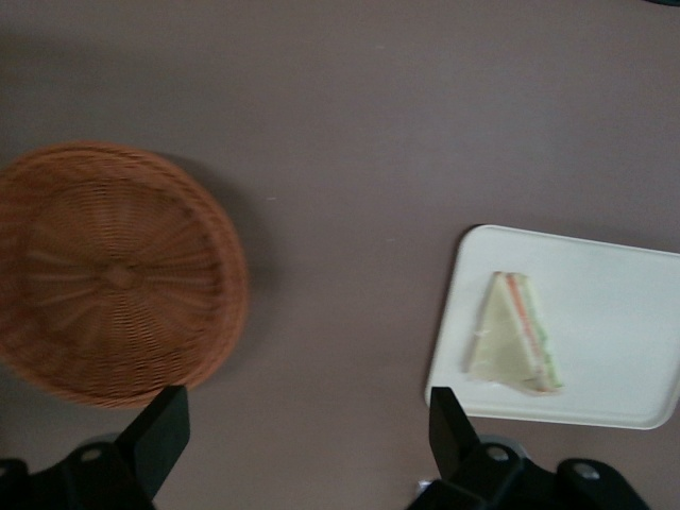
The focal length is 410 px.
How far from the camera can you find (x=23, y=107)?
42.8 centimetres

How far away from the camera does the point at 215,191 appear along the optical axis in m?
0.468

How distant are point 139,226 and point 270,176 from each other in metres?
0.155

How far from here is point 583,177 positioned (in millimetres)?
512

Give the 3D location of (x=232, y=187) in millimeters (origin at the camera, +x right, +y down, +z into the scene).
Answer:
(-126, -83, 469)

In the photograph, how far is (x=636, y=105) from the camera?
49.6 cm

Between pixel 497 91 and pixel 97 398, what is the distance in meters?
0.577

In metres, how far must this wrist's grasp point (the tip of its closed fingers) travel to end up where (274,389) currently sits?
0.401

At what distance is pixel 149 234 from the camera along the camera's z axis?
1.502 ft

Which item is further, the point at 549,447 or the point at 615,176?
the point at 549,447

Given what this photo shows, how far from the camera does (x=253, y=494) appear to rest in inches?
22.70

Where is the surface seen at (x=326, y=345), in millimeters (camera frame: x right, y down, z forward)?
(-21, 110, 532)

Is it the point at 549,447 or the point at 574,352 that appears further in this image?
the point at 549,447

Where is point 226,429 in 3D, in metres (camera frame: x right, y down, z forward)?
(-0.155, 0.225, 0.547)

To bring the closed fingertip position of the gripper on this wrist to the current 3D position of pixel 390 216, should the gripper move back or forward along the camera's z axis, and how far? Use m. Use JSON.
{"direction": "forward", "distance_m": 0.335}

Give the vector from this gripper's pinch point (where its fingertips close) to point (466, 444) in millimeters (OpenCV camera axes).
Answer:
(46, -2, -50)

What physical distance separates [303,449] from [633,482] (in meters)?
0.521

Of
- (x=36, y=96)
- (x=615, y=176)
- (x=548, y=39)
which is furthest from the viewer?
(x=615, y=176)

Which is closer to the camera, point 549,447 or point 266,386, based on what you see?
point 266,386

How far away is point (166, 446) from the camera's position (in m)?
0.130

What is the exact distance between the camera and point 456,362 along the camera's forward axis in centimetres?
55.2

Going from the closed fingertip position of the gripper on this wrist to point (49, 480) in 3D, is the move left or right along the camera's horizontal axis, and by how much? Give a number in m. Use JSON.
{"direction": "left", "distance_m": 0.060}

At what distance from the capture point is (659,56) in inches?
19.09

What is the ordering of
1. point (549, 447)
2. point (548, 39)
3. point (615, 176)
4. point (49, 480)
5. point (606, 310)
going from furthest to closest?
point (549, 447) > point (606, 310) > point (615, 176) > point (548, 39) > point (49, 480)

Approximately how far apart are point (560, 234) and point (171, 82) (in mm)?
495

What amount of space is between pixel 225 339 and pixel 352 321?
0.524ft

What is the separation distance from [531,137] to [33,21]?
0.549 meters
